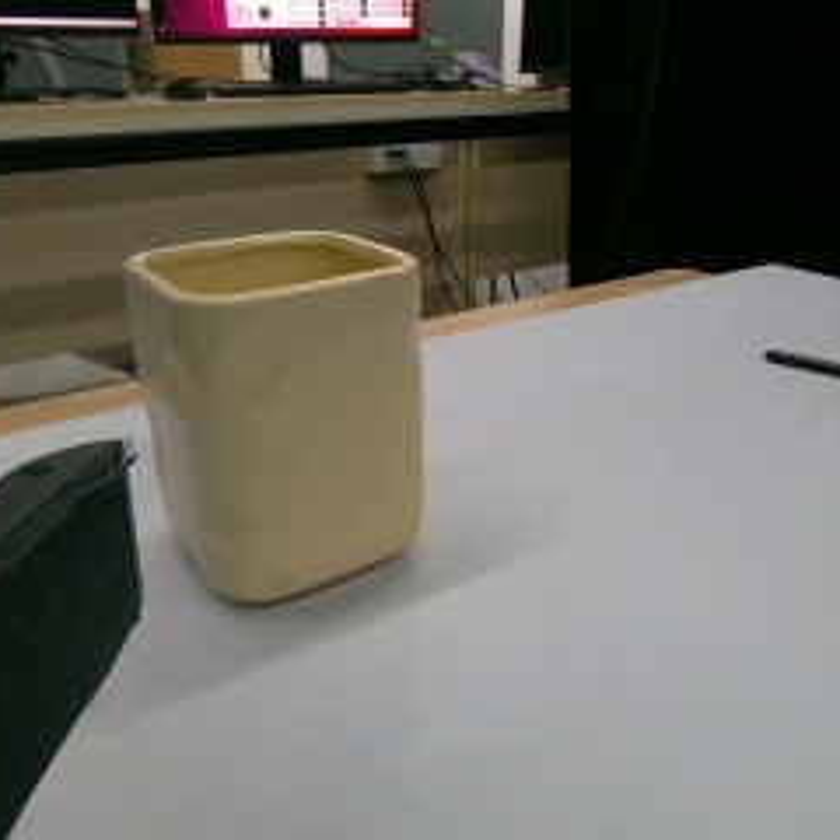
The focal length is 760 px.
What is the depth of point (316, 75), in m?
1.970
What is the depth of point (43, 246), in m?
1.318
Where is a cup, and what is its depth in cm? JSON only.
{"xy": [274, 313], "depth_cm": 21.6}
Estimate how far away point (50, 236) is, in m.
1.318
